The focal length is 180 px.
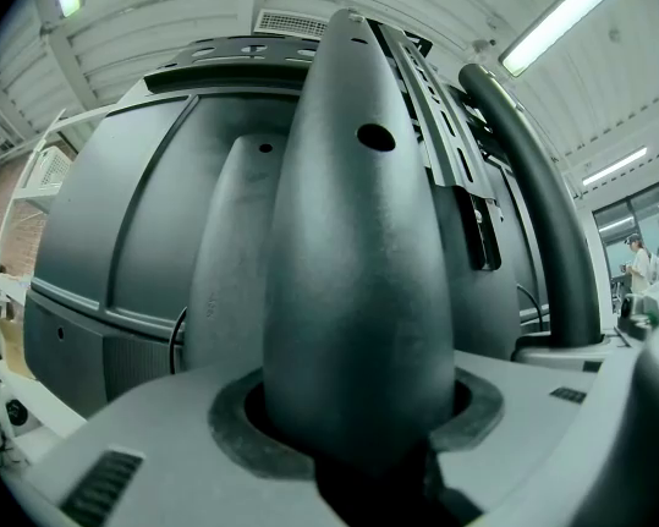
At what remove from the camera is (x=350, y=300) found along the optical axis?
59mm

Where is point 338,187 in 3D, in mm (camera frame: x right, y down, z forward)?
(3, -29, 67)

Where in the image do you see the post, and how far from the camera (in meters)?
(360,218), 0.065 meters

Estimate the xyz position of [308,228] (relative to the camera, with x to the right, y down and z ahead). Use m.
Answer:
(-0.008, -0.013, 0.067)

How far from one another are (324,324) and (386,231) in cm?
3.9

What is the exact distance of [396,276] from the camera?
0.198ft

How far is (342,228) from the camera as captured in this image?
6.5cm

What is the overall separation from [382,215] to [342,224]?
0.60 inches

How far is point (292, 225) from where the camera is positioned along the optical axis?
0.069 metres

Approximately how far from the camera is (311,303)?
0.062 metres

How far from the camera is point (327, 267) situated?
63 mm

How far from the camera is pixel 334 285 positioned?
61 mm

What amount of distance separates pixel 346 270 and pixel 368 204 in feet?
0.087

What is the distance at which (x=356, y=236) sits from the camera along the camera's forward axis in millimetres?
64
